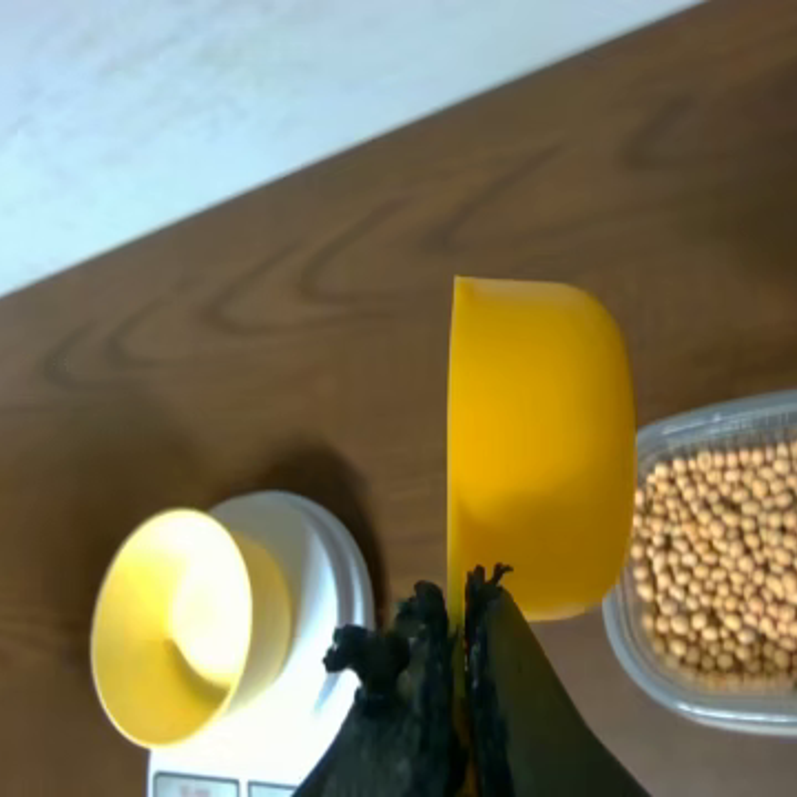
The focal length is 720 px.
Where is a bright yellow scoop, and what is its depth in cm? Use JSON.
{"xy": [539, 368], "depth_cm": 11.6}
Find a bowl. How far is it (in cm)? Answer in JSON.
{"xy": [764, 419], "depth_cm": 28.4}
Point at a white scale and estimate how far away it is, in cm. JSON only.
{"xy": [249, 760], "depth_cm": 39.8}
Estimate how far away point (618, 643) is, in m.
0.277
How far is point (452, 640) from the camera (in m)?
0.085
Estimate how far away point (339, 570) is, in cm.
39.4
